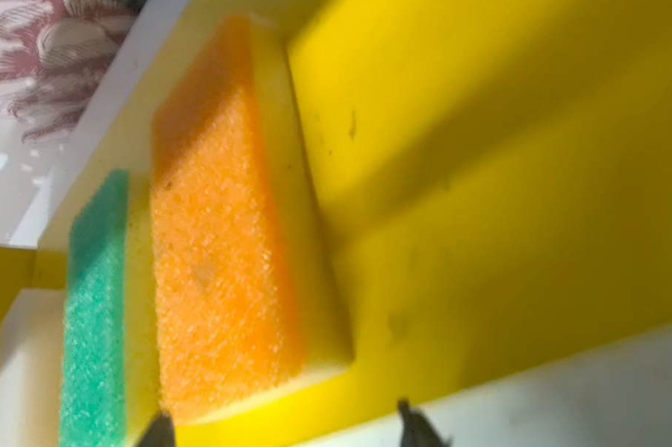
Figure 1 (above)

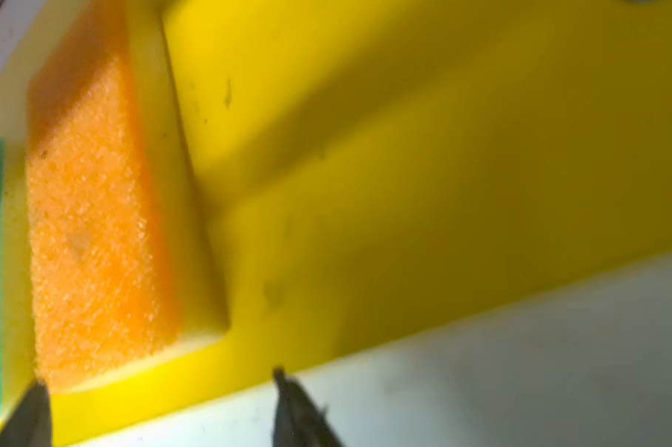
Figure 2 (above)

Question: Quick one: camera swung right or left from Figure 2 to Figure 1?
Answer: left

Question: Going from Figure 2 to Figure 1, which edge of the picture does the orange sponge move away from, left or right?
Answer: left

